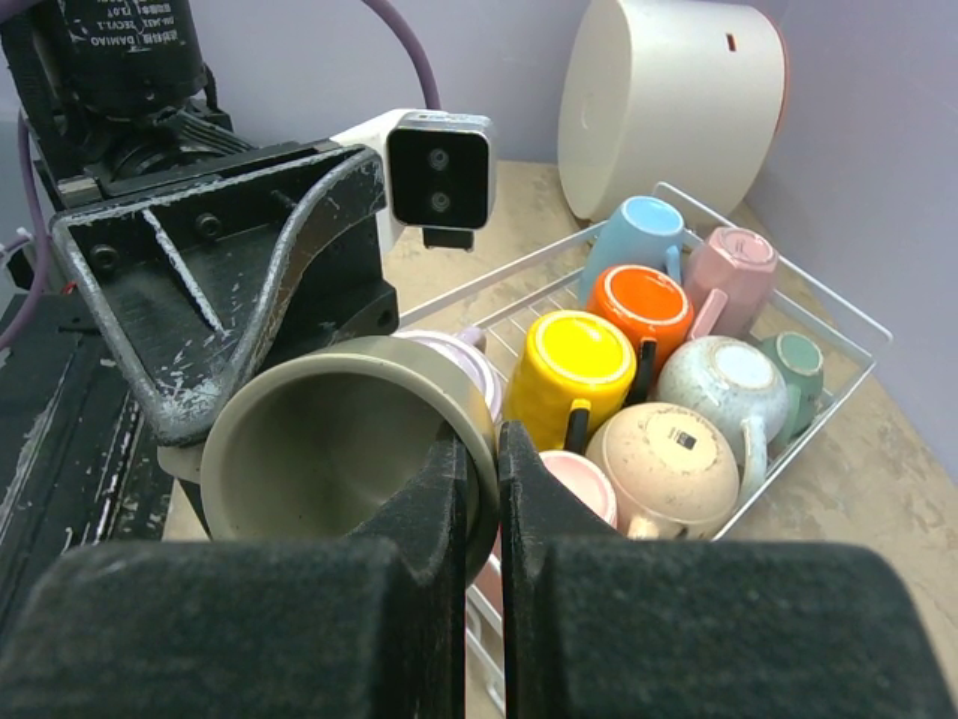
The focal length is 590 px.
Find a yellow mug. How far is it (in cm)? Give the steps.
Location: (574, 373)
Endpoints: (517, 364), (621, 402)
Span in pixels = √((621 − 517)² + (402 − 364)²) = 111 px
Actual span ≈ 7.8 cm
Depth = focal length × actual span ÷ span in pixels = 590 × 7.8 ÷ 111 = 41.5 cm
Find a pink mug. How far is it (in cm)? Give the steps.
Location: (729, 273)
Endpoints: (684, 283), (774, 283)
Span in pixels = 774 − 684 = 90 px
Actual span ≈ 7.2 cm
Depth = focal length × actual span ÷ span in pixels = 590 × 7.2 ÷ 90 = 47.2 cm
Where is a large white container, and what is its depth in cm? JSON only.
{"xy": [677, 86], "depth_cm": 57.0}
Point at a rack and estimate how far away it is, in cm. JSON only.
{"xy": [797, 307], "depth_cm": 53.1}
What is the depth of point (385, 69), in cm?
74.6
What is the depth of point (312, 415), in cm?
15.3
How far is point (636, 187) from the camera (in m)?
0.64
